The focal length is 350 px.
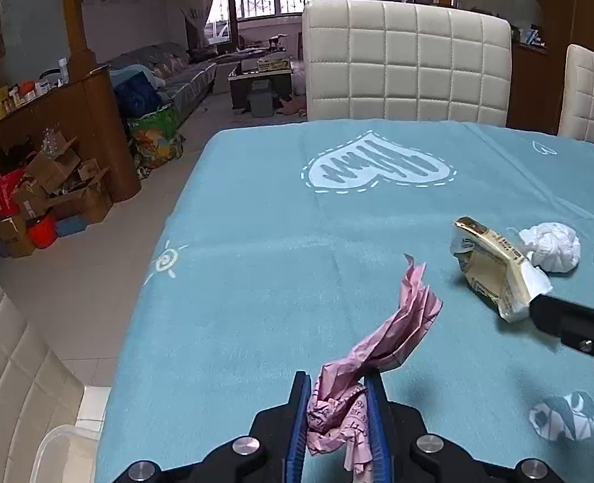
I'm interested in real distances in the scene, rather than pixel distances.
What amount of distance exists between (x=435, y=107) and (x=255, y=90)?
266.4 centimetres

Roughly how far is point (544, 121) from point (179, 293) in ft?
7.455

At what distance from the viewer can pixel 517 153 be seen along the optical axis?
1.306 ft

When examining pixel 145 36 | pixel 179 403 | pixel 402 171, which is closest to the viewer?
pixel 179 403

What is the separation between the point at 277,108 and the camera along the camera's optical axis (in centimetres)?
302.2

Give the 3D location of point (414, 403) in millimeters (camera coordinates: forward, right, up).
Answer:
(154, 59, -82)

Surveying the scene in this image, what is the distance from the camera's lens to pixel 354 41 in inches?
20.35

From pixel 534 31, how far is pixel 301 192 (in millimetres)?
2247

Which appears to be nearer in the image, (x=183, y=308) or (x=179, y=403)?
(x=179, y=403)

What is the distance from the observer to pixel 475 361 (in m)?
0.169

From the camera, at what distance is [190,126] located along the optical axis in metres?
3.059

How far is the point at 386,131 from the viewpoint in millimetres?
445

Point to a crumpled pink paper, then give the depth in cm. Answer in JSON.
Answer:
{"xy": [376, 343], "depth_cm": 10.3}

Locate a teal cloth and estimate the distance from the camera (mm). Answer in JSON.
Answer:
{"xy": [281, 260], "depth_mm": 252}

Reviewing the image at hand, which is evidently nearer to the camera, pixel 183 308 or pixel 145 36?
pixel 183 308

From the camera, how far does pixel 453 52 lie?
0.520 m

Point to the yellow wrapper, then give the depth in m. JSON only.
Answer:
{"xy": [496, 265], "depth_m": 0.185}

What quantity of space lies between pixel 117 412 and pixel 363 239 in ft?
0.697

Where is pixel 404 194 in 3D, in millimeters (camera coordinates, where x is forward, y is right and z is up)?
(312, 99, 46)

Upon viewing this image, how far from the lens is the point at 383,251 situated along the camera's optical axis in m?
0.250
